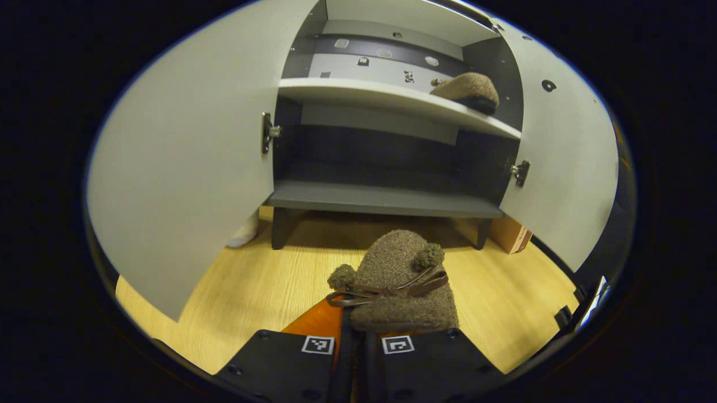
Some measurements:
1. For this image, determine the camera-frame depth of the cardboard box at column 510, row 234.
Its depth is about 0.369 m.
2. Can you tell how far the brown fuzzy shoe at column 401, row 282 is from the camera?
Estimated at 0.123 m.
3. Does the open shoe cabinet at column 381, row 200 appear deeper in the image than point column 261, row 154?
Yes
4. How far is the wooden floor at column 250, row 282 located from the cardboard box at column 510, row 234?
Looks like 0.615 m.
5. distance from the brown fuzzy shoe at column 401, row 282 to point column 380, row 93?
Close to 0.310 m.
